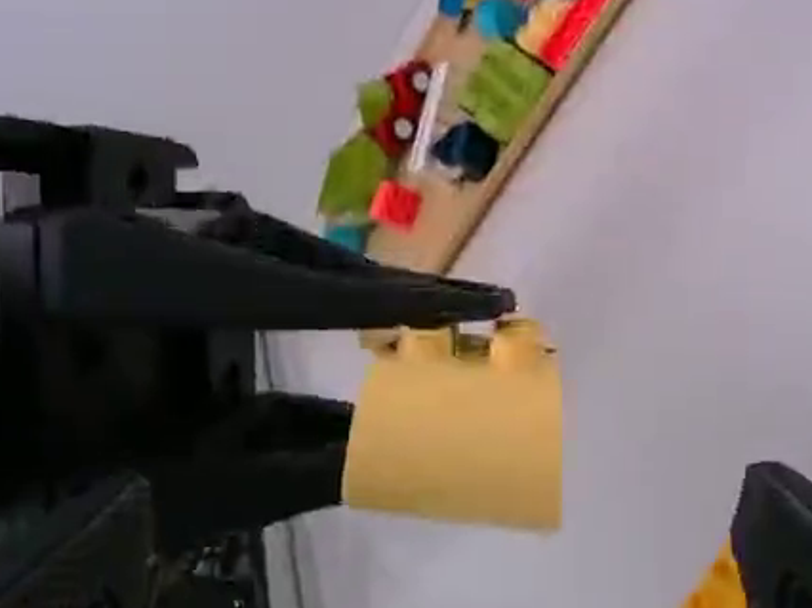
Would you say the yellow block near [456, 441] is less than 4 centimetres from the gripper's fingertips? Yes.
